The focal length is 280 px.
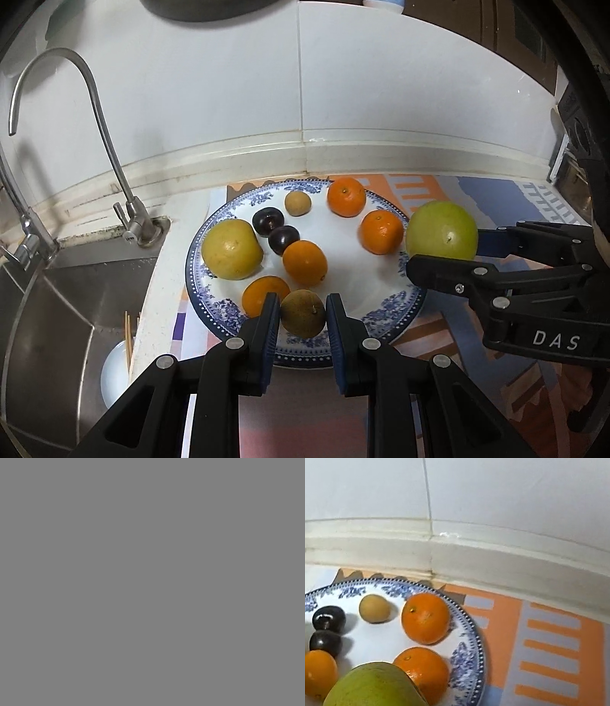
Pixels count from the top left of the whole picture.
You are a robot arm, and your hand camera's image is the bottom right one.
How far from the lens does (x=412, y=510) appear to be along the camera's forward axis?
0.30m

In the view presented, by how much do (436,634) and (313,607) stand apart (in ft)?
0.45

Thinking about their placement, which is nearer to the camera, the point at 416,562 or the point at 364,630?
the point at 364,630

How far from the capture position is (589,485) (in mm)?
235

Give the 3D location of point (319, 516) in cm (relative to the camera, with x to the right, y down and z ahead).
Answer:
(-17.5, -9.5, 33.4)

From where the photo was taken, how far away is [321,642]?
0.20 metres

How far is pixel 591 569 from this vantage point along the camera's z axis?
26.6 centimetres

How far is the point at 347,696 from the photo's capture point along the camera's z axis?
0.285ft

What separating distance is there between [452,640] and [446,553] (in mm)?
114

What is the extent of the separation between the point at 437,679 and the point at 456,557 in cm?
16.3

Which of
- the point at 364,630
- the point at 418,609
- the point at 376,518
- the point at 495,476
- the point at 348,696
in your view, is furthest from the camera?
the point at 376,518

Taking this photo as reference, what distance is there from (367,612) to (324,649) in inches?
2.08

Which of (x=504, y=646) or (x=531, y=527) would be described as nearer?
(x=504, y=646)

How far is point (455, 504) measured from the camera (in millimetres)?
286

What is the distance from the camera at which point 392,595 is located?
27.2 cm

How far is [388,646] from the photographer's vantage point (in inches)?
8.75

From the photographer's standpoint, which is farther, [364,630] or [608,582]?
[608,582]

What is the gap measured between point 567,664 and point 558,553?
11.4cm

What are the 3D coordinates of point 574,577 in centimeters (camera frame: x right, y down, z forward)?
(12.1, -1.0, 27.3)

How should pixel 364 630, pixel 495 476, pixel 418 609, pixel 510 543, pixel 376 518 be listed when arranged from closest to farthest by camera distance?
pixel 418 609 → pixel 364 630 → pixel 495 476 → pixel 510 543 → pixel 376 518

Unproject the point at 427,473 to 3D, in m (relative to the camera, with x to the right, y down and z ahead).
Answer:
(-0.024, -0.113, 0.274)

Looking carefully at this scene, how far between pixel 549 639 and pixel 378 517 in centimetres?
22.7

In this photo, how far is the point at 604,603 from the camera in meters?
0.27
